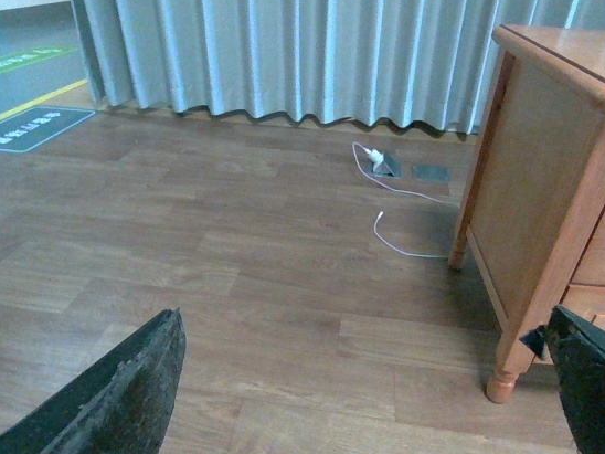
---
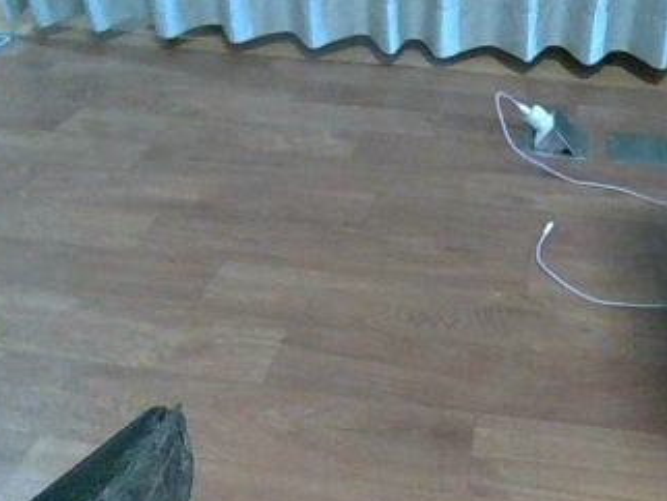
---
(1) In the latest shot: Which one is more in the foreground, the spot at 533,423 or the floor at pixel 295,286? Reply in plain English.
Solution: The spot at 533,423, I think.
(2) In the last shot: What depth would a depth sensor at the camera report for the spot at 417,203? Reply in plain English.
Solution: Estimated at 1.27 m.
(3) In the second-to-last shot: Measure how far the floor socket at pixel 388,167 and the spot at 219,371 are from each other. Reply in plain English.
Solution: ~0.95 m
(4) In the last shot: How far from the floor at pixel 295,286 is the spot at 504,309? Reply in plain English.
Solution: Roughly 0.27 m.
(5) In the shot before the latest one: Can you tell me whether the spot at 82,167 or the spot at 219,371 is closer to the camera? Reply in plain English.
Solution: Looks like the spot at 219,371.
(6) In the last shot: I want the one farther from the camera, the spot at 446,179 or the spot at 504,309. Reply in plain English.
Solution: The spot at 446,179 is farther.
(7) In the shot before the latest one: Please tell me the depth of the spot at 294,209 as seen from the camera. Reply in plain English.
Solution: Its depth is about 1.24 m.
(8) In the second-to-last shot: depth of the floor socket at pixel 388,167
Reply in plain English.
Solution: It's 1.48 m away.
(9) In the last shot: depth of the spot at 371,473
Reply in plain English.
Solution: Close to 0.82 m.
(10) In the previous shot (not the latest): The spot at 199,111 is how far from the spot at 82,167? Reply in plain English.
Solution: About 0.64 m apart.
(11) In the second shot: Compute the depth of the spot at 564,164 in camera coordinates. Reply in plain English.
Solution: It's roughly 1.38 m from the lens.
